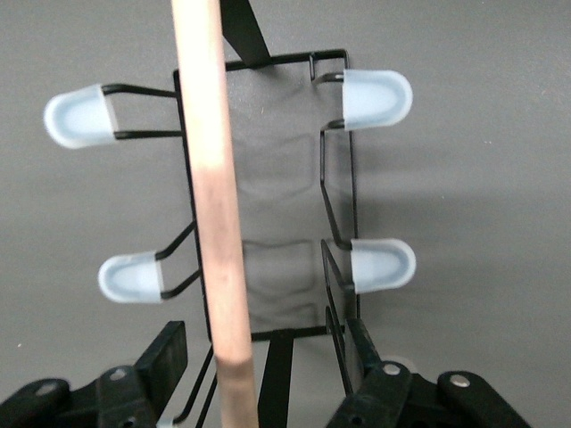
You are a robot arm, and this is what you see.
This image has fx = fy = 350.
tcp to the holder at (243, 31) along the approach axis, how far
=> 3.0 centimeters
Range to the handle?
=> 10.5 centimeters
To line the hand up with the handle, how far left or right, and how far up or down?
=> left by 1.2 centimeters, up by 7.4 centimeters
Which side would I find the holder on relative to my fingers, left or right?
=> left
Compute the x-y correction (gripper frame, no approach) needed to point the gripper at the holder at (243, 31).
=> left by 1.3 centimeters, up by 15.8 centimeters
